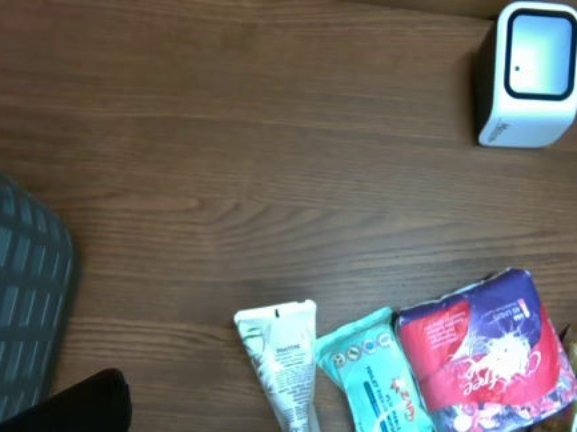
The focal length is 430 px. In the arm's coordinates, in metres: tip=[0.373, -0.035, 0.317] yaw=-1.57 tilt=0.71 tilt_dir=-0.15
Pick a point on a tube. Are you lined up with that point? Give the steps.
Tube: pixel (275, 327)
Going straight down, the gripper lands at: (305, 360)
Gap right in the picture ~ -0.027 m
Gap up in the picture ~ 0.028 m
Picture right, in the arm's axes = (cos(yaw), sin(yaw)) = (cos(-1.57), sin(-1.57)) = (0.001, -1.000)
Picture up, in the arm's axes = (-sin(yaw), cos(yaw)) = (1.000, 0.001)
Move = gap right * picture right + gap up * picture up = -0.027 * (0.001, -1.000) + 0.028 * (1.000, 0.001) = (0.028, 0.027) m
New position = tip + move = (0.373, -0.035) + (0.028, 0.027) = (0.401, -0.008) m
Length of the move = sqrt(0.028**2 + 0.027**2) = 0.039 m
Lined up (within 0.02 m)? 0.039 >= 0.02, so no
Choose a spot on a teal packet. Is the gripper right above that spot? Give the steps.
Teal packet: pixel (364, 364)
Going straight down, the gripper lands at: (305, 360)
Gap right in the picture ~ 0.052 m
Gap up in the picture ~ -0.003 m
Picture right, in the arm's axes = (cos(yaw), sin(yaw)) = (cos(-1.57), sin(-1.57)) = (0.001, -1.000)
Picture up, in the arm's axes = (-sin(yaw), cos(yaw)) = (1.000, 0.001)
Move = gap right * picture right + gap up * picture up = 0.052 * (0.001, -1.000) + (-0.003) * (1.000, 0.001) = (-0.003, -0.052) m
New position = tip + move = (0.373, -0.035) + (-0.003, -0.052) = (0.370, -0.087) m
Length of the move = sqrt((-0.003)**2 + (-0.052)**2) = 0.052 m
Lined up (within 0.02 m)? 0.052 >= 0.02, so no
